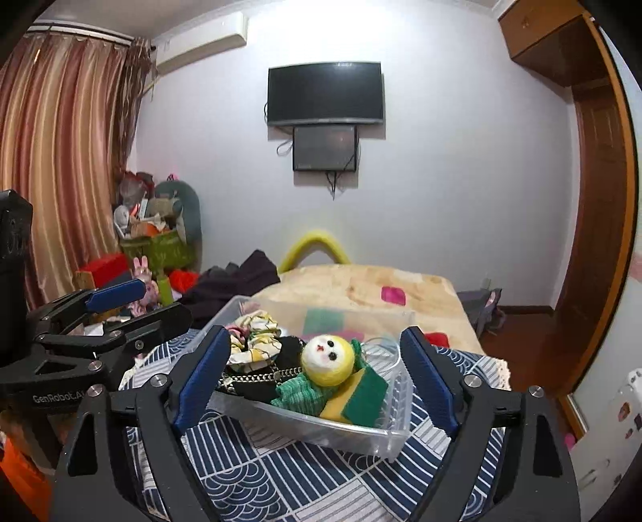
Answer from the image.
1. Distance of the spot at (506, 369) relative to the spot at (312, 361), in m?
0.33
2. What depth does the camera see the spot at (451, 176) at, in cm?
134
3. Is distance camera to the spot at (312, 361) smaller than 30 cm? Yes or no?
Yes
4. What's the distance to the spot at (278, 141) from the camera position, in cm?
147
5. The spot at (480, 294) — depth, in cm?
139
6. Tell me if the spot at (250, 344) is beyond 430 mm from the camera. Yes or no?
No
